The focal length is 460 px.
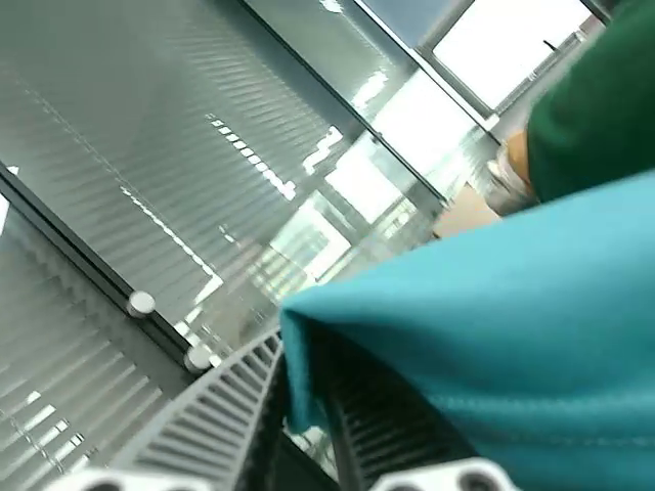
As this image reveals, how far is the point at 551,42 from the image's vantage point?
2737mm

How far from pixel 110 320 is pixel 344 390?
72.8 cm

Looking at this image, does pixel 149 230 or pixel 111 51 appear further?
pixel 111 51

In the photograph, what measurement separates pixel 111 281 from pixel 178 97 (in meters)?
0.69

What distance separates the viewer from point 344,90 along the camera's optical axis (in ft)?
6.61

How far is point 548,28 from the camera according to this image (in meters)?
2.71

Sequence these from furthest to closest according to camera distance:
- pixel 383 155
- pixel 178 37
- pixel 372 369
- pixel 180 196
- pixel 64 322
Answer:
pixel 383 155 > pixel 178 37 > pixel 180 196 > pixel 64 322 > pixel 372 369

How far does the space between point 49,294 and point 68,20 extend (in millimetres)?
795

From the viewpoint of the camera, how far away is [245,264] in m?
1.04

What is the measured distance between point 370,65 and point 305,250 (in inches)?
58.52

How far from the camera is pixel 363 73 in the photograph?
2.25m

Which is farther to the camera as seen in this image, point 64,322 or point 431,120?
point 431,120

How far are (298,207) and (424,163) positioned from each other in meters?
0.98

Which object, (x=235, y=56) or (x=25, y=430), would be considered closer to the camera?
(x=25, y=430)

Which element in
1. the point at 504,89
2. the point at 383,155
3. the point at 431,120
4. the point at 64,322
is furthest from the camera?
the point at 504,89

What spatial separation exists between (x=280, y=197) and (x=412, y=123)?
4.007ft

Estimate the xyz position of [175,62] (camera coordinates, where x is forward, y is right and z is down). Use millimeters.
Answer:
(1338, -444, -528)

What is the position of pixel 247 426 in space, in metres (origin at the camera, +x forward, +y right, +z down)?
(0.090, -0.016, 0.035)

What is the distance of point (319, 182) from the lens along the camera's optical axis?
4.823ft

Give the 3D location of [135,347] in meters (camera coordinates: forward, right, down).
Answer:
(0.733, -0.306, 0.160)

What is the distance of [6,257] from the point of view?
2.294 feet

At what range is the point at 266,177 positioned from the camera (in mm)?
1299

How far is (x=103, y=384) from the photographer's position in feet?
2.22
